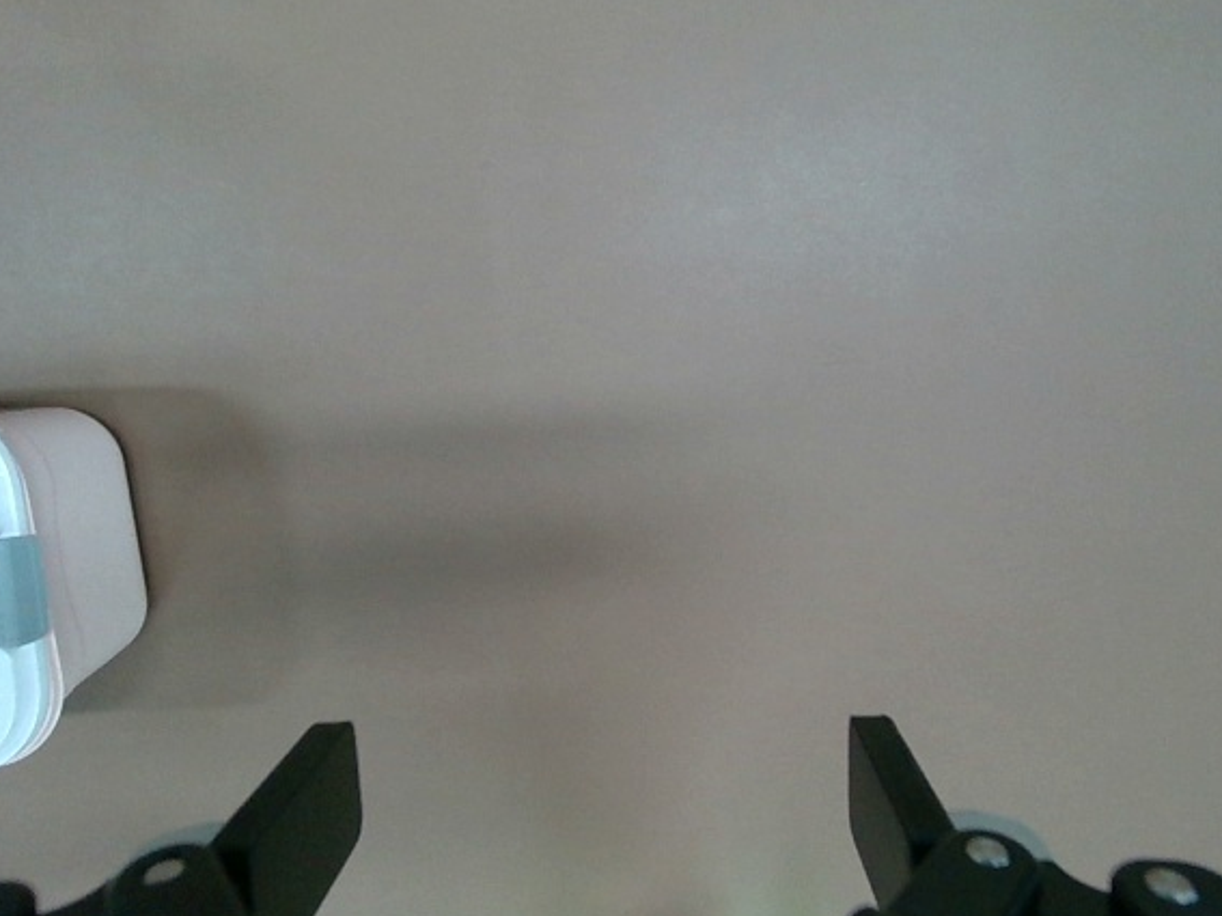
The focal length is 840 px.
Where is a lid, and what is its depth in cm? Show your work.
Pixel: (11, 647)
Opposite edges: (11, 458), (11, 759)
Size in pixels = 759 - 458 = 301 px
Physical size ~ 19.2 cm
Distance = focal length * physical size / size in pixels = 840 * 19.2 / 301 = 53.6 cm
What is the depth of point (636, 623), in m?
0.651
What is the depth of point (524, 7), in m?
0.575
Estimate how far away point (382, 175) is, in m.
0.597
